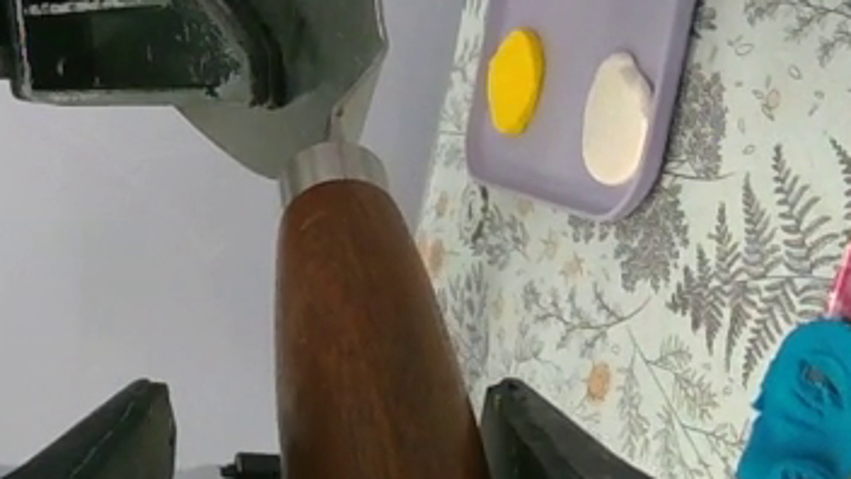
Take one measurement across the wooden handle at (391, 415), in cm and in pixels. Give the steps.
Real size ≈ 2.3 cm
Opposite edges: (281, 436), (467, 402)
Size in the image = √((467 − 281)² + (436 − 402)²) = 189 px
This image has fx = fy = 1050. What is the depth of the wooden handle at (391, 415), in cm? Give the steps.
Depth = focal length × real size ÷ size in the image = 1050 × 2.3 ÷ 189 = 12.8 cm
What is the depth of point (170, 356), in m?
0.860
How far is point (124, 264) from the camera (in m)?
0.831
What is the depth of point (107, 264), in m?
0.828
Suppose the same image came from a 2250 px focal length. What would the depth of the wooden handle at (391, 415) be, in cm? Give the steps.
Depth = focal length × real size ÷ size in the image = 2250 × 2.3 ÷ 189 = 27.4 cm
